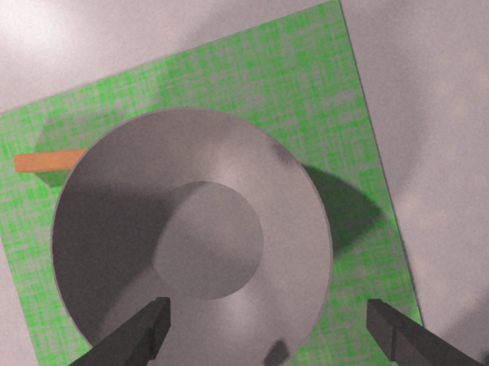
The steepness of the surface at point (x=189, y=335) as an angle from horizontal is 40°.
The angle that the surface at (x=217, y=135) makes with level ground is 48°.
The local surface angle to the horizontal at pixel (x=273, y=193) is 38°.
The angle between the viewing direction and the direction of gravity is 9°.
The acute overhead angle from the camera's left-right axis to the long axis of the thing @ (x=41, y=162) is 4°.
